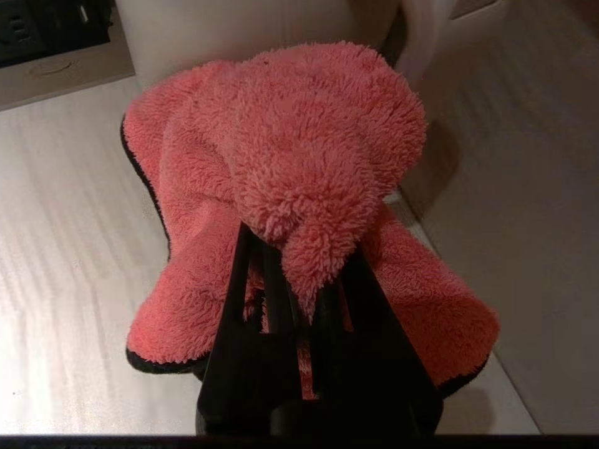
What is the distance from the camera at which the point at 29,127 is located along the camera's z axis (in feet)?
0.92

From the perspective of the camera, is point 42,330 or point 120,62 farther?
point 120,62

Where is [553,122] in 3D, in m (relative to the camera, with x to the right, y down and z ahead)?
(0.100, -0.040, 0.167)

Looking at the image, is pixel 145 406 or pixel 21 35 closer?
pixel 145 406

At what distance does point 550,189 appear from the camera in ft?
0.59

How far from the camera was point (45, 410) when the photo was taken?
21.1cm

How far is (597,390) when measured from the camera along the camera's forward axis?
19.7 centimetres

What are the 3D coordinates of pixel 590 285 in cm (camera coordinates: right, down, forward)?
(12.3, 2.6, 18.0)

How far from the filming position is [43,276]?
0.788 ft

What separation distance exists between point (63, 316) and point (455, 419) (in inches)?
9.59

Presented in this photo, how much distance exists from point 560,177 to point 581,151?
15mm

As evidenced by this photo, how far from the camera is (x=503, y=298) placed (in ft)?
0.77

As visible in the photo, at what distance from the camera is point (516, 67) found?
17.2 centimetres

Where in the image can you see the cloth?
(294, 155)

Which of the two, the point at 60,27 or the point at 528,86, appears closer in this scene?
the point at 528,86

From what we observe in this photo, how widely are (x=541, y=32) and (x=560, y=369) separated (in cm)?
16.2

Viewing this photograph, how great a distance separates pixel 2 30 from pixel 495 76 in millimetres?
345

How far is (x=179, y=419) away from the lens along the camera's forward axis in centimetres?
22.0
